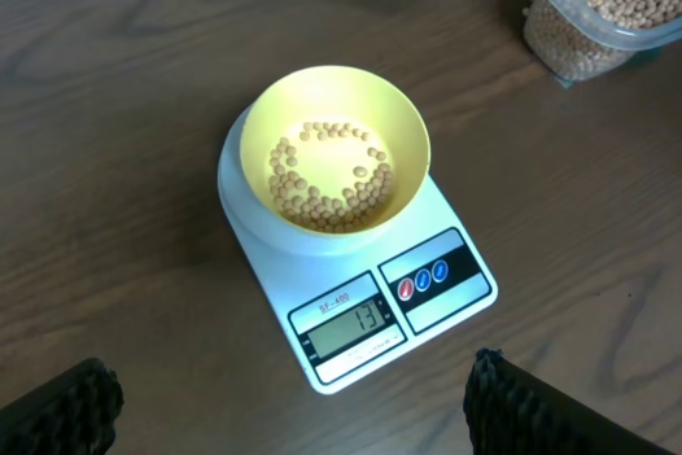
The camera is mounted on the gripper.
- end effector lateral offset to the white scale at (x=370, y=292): Right by 54mm
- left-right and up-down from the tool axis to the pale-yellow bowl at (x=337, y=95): Right by 31mm, up by 29mm
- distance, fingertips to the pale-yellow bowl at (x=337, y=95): 242mm
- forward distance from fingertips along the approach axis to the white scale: 178mm
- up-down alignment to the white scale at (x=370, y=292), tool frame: Down by 95mm
